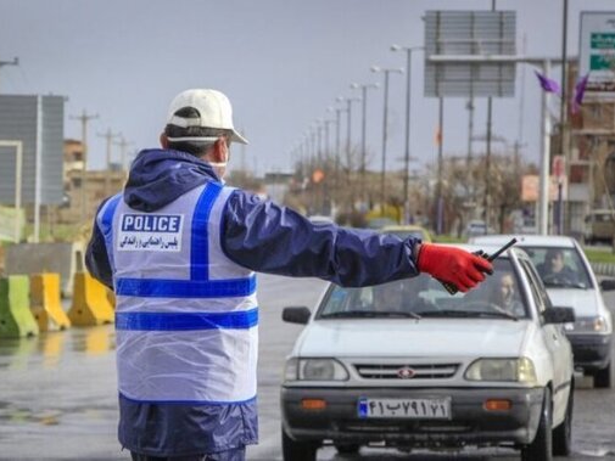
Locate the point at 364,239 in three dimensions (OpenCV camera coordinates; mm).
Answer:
(173, 26, 5546)

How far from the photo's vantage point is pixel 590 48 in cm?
5958

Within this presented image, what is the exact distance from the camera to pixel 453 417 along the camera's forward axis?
1091cm

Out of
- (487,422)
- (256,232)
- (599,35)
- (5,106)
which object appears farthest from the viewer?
(599,35)

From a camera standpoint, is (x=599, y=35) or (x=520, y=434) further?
(x=599, y=35)

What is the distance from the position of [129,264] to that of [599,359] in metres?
12.0

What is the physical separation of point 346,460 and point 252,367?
6.71 metres

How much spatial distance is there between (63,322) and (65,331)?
0.44m

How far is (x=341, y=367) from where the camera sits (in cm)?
1117

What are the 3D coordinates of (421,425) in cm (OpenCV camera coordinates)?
(68, 116, 1095)

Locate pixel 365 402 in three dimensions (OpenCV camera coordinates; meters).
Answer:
(0.35, 1.03, 11.02)

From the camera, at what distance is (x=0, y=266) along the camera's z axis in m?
45.0

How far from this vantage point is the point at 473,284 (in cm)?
552

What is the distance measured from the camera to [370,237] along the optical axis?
5566mm

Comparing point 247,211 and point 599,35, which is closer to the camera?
point 247,211

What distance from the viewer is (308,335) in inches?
463

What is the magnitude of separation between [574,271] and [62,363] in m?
5.89

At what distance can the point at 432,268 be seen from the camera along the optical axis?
550 cm

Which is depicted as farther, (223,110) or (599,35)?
(599,35)

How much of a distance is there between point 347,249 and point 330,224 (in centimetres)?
16

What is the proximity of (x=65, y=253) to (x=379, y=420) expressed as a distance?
29226 mm

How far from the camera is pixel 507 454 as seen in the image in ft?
41.3

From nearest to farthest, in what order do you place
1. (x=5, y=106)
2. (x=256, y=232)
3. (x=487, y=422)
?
1. (x=256, y=232)
2. (x=487, y=422)
3. (x=5, y=106)
